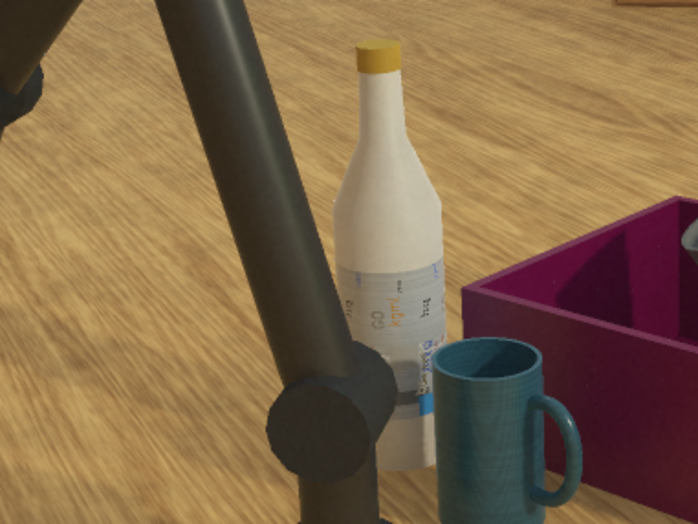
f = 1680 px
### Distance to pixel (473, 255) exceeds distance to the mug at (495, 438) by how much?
About 0.542 m.

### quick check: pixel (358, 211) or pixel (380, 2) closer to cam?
Pixel (358, 211).

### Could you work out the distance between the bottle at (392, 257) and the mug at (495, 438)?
About 0.149 m.

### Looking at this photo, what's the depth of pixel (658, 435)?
About 1.114 m.

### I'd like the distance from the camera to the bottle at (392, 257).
About 1.149 m.

